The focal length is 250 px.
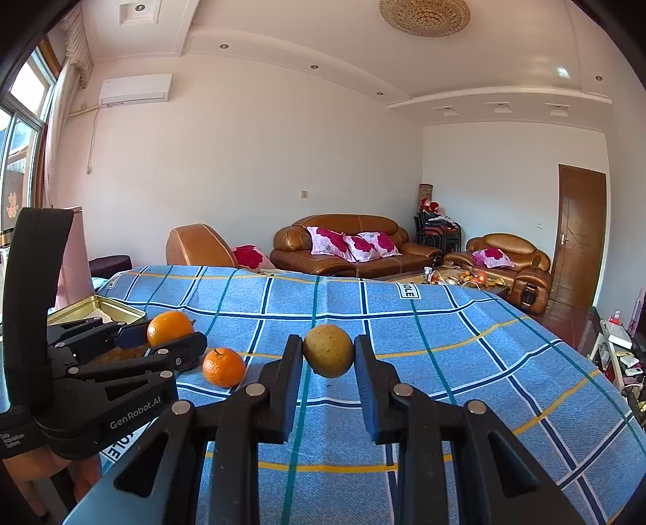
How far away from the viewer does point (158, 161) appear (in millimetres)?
1839

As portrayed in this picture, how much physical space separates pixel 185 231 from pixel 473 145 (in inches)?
169.74

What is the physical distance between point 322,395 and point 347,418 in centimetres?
3.7

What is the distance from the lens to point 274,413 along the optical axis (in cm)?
6.9

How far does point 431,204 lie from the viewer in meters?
3.740

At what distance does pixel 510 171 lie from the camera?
2812mm

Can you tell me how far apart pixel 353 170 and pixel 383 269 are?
1.594m

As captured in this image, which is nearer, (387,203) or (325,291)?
(325,291)

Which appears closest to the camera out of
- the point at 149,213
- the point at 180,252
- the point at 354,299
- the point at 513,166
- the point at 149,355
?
the point at 149,355

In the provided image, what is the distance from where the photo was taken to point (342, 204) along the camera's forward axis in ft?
10.631

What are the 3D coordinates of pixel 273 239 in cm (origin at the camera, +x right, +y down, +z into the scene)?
(-60.8, -44.8, 279.7)

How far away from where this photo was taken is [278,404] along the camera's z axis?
73 millimetres

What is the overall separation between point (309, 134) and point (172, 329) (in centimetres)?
315.1

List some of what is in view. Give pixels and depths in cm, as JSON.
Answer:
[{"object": "pear", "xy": [329, 351], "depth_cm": 11.0}]

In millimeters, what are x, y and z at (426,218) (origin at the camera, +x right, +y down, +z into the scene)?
(1607, -955, 3653)

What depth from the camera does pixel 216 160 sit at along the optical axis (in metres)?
2.192

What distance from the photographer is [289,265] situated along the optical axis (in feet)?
7.832

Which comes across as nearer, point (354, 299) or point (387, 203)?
point (354, 299)
